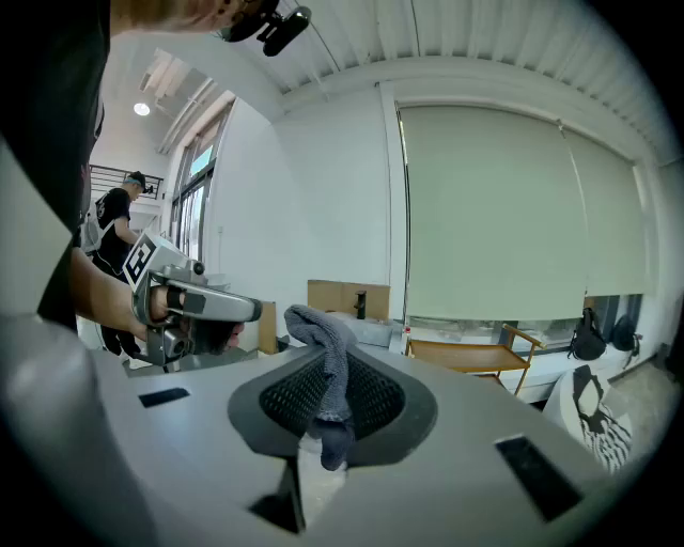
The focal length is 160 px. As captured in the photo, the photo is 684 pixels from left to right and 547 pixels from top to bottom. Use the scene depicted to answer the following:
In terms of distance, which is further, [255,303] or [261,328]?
[261,328]

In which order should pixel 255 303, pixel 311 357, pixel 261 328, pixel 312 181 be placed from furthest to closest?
pixel 261 328, pixel 312 181, pixel 255 303, pixel 311 357

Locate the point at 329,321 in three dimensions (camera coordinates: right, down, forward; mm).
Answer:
(-9, 36, 110)

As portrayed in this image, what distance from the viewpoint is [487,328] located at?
1.170m

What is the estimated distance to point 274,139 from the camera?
4.516 feet

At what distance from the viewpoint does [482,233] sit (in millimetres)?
940

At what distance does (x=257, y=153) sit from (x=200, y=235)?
79.65 inches

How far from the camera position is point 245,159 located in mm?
1557

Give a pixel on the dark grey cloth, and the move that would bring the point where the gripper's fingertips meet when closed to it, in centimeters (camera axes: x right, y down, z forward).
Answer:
(322, 328), offset (-0.7, -1.2, 0.1)

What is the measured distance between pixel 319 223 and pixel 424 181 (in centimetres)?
89.1

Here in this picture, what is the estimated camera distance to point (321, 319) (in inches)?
4.36

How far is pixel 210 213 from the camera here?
1862mm

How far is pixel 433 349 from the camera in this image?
31.77 inches

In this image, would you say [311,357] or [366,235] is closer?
[311,357]

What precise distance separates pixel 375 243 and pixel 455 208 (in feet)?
2.238

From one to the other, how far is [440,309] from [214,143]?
4691mm

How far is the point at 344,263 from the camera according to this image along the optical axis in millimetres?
1110

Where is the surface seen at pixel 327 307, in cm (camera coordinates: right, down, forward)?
(-10.8, 27.1, 114.5)
